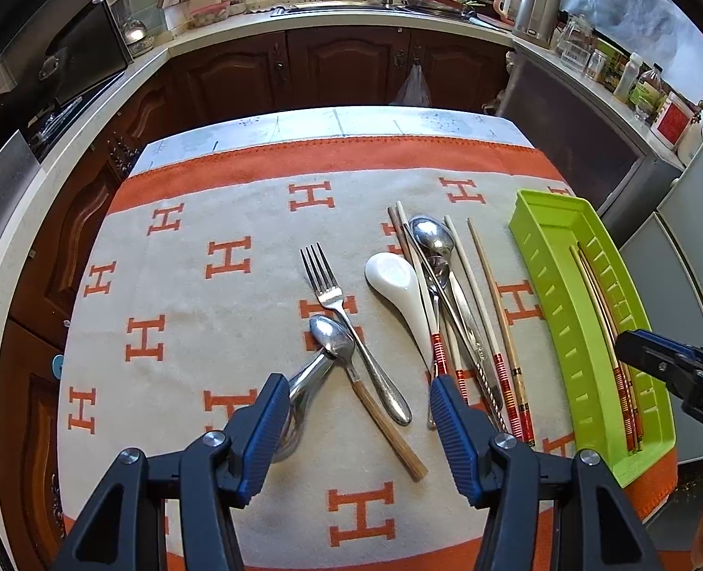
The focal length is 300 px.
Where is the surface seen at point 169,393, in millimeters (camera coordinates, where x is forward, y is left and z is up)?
(206, 150, -86)

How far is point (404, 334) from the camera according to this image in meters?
0.238

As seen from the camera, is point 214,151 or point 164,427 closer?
point 164,427

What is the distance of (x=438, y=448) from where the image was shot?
19.1cm

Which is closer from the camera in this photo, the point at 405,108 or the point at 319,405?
the point at 319,405

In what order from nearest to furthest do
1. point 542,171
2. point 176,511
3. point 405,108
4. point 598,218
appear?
point 176,511
point 598,218
point 542,171
point 405,108

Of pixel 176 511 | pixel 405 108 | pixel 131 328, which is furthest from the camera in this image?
pixel 405 108

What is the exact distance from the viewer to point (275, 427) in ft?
0.306

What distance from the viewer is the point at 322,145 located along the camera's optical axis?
0.368 m

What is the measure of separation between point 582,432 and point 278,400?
245mm

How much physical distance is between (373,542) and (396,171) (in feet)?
1.203

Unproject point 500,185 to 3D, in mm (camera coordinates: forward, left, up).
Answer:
(341, -189, 131)

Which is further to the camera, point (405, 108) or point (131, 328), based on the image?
point (405, 108)

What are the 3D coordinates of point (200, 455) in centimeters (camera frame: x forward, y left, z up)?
(6.4, 4.1, -4.4)

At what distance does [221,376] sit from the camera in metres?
0.216

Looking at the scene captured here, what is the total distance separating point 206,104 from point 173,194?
67.3 centimetres

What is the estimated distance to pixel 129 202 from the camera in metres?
0.324

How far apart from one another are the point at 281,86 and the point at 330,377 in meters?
0.905

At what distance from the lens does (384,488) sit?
0.176 meters

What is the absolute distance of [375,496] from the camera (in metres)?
0.173

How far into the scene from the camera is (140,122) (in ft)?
1.708

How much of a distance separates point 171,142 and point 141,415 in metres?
0.422

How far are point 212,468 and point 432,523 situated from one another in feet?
0.600
